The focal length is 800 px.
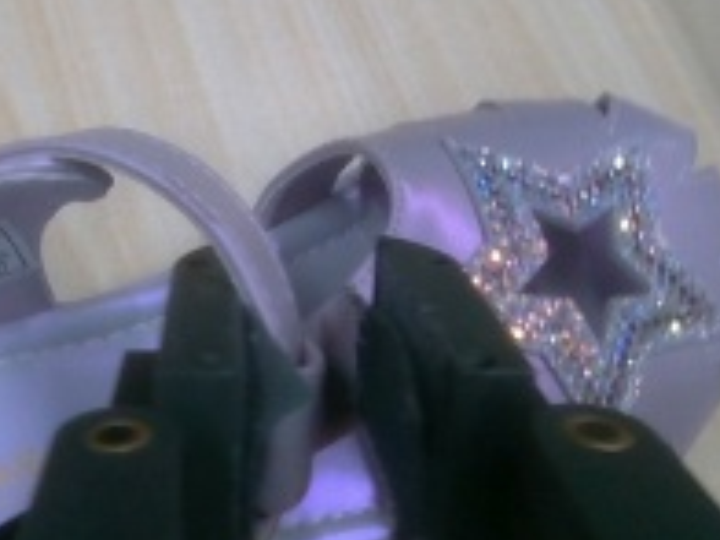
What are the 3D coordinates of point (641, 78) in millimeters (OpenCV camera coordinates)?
(65, -45, 198)

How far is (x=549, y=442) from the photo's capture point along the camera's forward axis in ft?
0.23

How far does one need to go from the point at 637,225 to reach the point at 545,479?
67mm

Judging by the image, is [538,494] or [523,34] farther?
[523,34]

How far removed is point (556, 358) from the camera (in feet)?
0.37

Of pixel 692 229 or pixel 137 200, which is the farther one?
pixel 137 200

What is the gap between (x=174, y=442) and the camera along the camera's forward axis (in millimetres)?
67

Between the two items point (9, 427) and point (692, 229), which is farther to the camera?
point (692, 229)

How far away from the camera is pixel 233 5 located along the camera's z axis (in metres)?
0.18

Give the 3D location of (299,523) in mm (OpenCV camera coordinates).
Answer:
(-10, 39, 125)

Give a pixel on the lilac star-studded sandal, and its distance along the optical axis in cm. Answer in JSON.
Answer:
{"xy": [435, 200], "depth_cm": 11.2}

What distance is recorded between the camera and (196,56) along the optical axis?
16.9 centimetres

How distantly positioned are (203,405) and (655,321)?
76 mm

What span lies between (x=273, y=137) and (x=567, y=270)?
2.75 inches

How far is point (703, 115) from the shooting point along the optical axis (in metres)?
0.20

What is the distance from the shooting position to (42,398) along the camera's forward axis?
103 millimetres

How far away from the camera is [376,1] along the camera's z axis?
18.6 cm
